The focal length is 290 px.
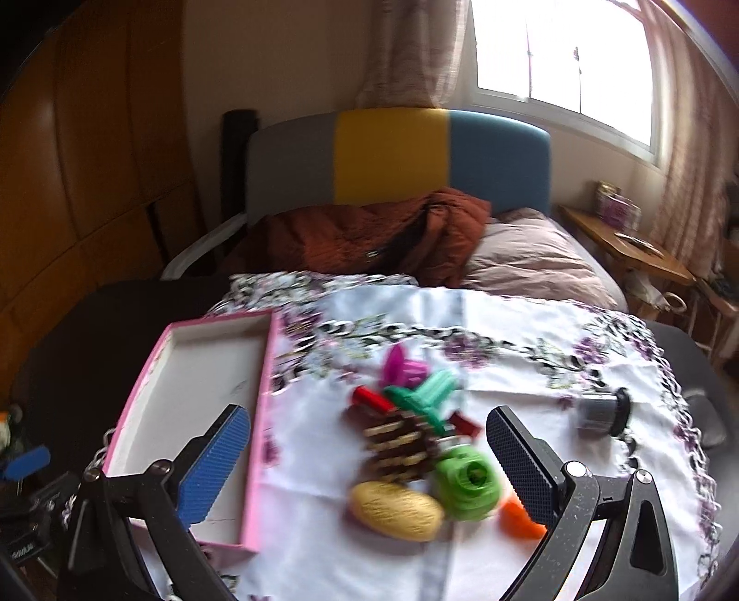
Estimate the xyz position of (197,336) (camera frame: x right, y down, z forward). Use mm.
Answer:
(-257, 19, 375)

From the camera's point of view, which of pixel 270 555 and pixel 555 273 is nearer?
pixel 270 555

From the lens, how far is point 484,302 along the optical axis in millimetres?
433

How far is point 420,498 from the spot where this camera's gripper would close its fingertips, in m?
0.13

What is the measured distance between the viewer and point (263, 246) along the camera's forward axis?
786 mm

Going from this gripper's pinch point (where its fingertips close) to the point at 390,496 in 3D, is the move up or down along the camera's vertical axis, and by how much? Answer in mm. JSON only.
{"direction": "down", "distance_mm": 97}

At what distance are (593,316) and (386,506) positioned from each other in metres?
0.47

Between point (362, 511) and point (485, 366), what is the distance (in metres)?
0.23

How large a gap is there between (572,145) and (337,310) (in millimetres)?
1303

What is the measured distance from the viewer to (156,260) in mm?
1038

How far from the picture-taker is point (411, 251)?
25.14 inches

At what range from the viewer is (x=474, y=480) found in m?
0.19

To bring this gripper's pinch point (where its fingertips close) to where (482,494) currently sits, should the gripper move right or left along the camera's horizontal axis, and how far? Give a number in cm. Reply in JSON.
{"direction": "right", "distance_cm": 8.8}

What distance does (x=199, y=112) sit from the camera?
95.9 cm

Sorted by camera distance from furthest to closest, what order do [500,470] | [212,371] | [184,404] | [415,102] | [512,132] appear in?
[415,102], [512,132], [212,371], [184,404], [500,470]

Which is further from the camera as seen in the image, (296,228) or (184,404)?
(296,228)

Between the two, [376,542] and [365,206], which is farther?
[365,206]

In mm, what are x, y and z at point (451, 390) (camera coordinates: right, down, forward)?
(87, 70, 283)

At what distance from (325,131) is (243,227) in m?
0.49

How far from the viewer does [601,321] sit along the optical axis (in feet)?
1.27

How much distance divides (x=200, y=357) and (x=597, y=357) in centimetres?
58.4

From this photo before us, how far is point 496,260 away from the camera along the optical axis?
0.59 meters

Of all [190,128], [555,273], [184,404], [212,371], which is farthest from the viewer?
[190,128]

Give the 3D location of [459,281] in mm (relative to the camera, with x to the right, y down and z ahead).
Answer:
(209, -95, 621)

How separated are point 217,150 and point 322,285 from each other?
1.24m

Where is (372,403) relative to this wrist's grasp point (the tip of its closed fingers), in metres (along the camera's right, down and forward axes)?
(0.004, 0.042, 0.141)

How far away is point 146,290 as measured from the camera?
1.788 ft
